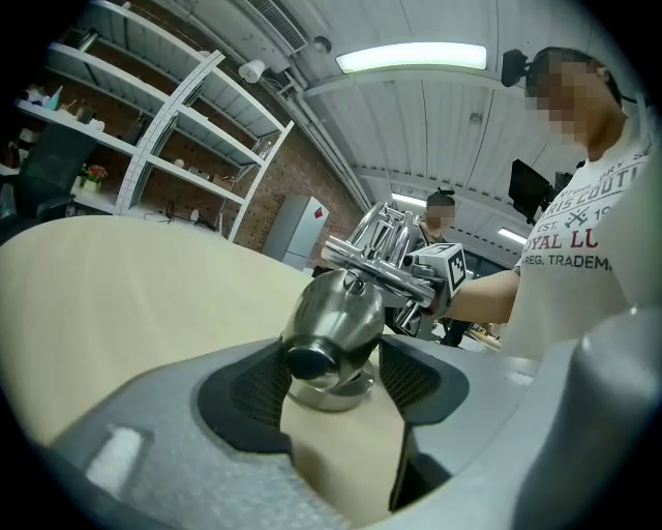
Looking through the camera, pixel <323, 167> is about 8.3 ft away.
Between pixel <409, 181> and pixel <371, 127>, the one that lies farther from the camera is pixel <409, 181>.
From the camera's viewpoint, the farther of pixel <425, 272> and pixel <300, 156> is pixel <300, 156>.
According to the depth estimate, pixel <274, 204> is 6.9 ft from the camera.
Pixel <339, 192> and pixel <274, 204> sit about 5.3 ft from each other.
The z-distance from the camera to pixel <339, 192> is 10.3 ft.
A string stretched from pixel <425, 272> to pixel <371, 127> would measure 8.1 ft.
